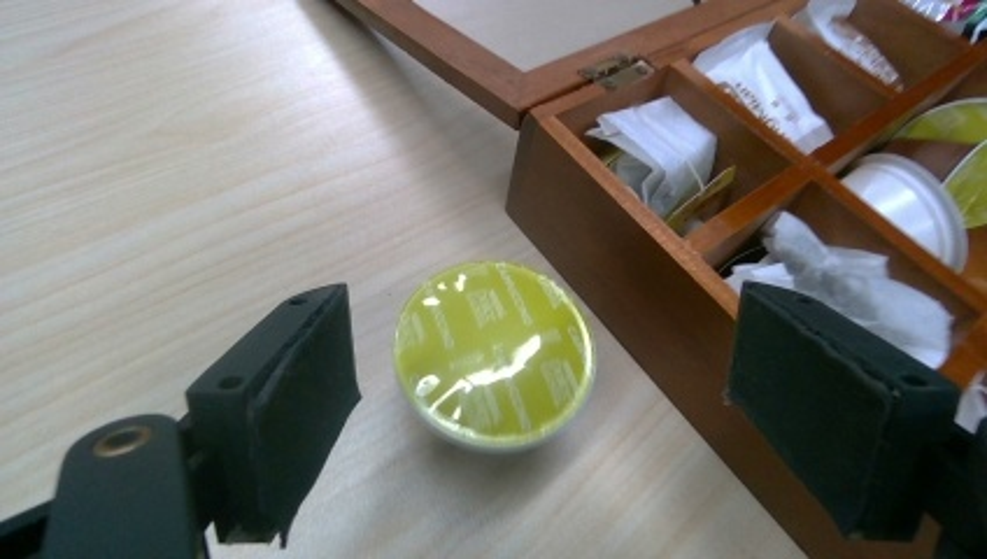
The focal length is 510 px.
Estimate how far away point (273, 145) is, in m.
0.205
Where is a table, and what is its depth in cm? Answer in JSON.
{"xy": [175, 175], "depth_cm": 19.2}
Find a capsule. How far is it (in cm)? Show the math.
Location: (494, 350)
Edge pixels: (423, 284), (562, 424)
Size in the image = sqrt((562 - 423)**2 + (424 - 284)**2) = 197 px
Actual size ~ 5.2 cm
Distance from the camera = focal length * actual size / size in the image = 510 * 5.2 / 197 = 13.5 cm
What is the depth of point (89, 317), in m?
0.160
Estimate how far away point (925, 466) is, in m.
0.063
